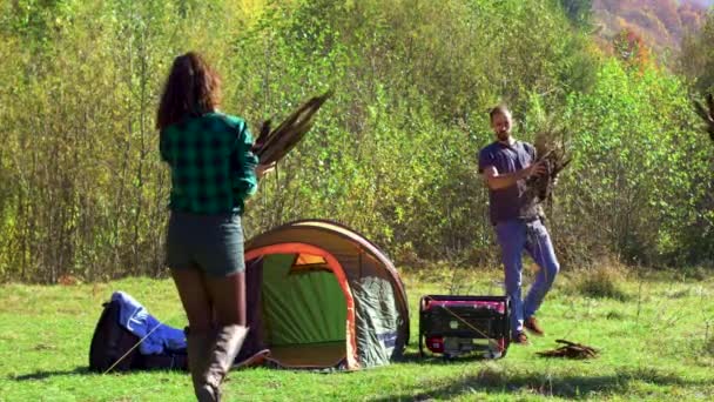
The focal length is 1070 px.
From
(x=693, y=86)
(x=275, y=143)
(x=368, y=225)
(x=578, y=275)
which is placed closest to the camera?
(x=275, y=143)

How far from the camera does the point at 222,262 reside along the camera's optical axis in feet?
16.6

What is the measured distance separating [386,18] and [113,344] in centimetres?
2025

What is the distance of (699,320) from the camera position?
1096 centimetres

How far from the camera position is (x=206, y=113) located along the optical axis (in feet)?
17.1

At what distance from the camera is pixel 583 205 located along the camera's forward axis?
18188 millimetres

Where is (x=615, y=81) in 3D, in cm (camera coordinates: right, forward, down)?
(508, 2100, -234)

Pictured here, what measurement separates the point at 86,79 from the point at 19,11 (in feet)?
10.5

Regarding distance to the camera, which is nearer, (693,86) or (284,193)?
(284,193)

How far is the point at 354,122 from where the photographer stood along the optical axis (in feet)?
60.6

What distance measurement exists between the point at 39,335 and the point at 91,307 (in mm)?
2480

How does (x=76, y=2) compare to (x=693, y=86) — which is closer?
(x=76, y=2)

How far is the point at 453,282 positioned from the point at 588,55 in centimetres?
2168

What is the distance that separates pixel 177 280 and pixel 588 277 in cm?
944

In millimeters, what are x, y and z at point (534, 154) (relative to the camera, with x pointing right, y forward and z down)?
(1505, 9047, -392)

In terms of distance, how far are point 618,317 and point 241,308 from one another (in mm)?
6817

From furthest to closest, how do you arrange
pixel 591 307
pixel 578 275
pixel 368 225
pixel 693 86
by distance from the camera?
pixel 693 86
pixel 368 225
pixel 578 275
pixel 591 307

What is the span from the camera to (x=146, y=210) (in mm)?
16344

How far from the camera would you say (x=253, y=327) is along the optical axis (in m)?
8.63

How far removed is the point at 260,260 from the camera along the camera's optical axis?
8844 mm

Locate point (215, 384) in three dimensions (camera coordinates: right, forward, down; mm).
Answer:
(-669, 5055, 868)

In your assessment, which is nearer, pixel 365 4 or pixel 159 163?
pixel 159 163

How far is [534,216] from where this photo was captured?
28.9 ft
